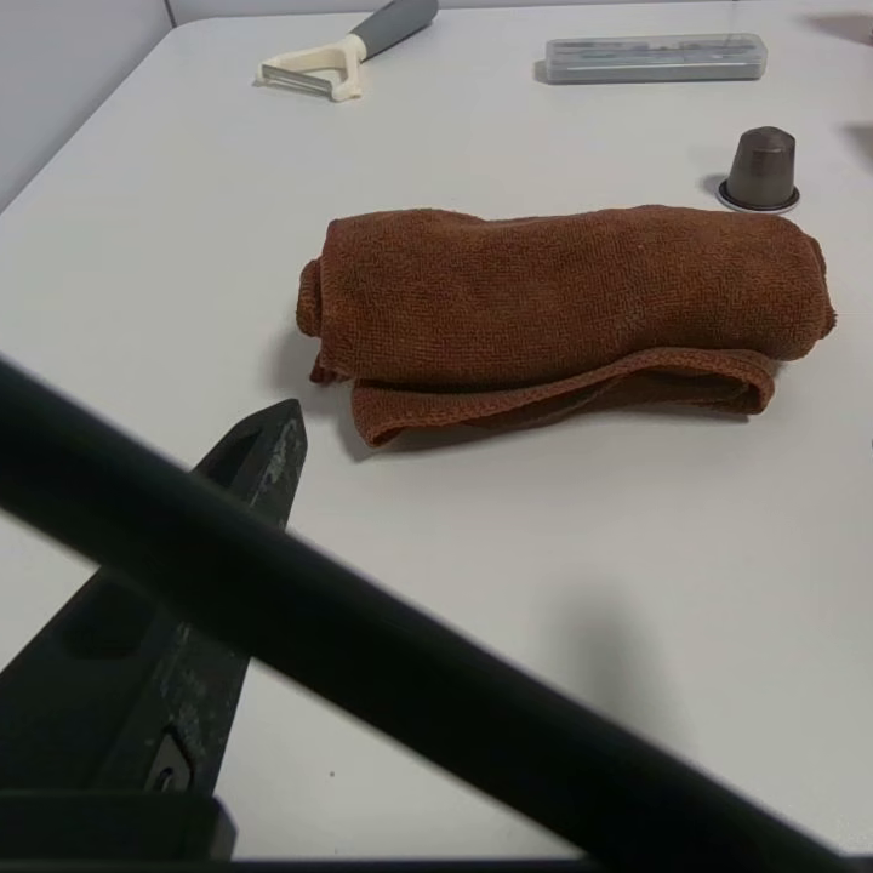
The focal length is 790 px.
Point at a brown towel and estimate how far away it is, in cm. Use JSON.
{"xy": [565, 317], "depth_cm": 23.2}
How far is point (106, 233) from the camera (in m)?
0.346
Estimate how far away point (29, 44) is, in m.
0.396
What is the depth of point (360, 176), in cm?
37.7
